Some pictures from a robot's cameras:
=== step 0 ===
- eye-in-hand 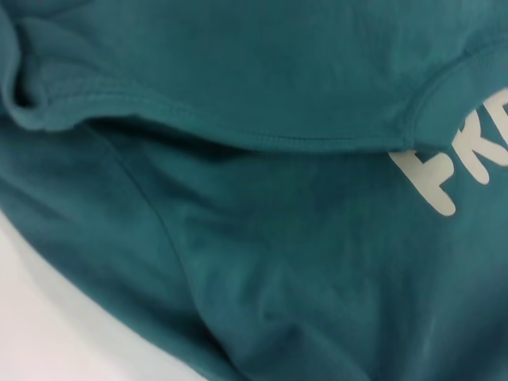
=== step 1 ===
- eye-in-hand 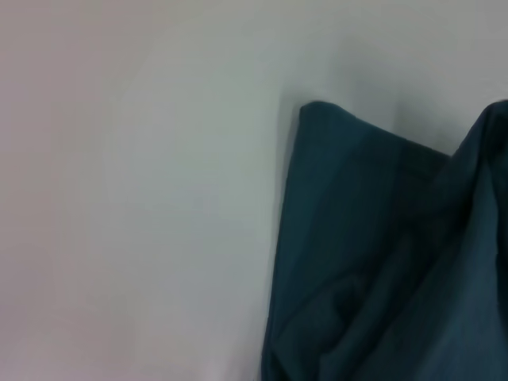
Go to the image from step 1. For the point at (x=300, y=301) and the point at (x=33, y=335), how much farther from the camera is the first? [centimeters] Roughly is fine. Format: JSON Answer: {"value_cm": 5}
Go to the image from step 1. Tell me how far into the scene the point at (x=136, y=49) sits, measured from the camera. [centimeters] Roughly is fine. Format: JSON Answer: {"value_cm": 22}
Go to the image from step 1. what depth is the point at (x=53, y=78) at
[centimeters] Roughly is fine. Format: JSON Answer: {"value_cm": 20}
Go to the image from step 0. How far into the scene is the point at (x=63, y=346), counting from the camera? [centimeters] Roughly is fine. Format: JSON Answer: {"value_cm": 17}
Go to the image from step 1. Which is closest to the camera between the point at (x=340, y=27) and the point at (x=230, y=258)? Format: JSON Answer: {"value": "point at (x=230, y=258)"}
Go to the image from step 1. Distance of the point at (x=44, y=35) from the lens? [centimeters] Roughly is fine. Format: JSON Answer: {"value_cm": 20}
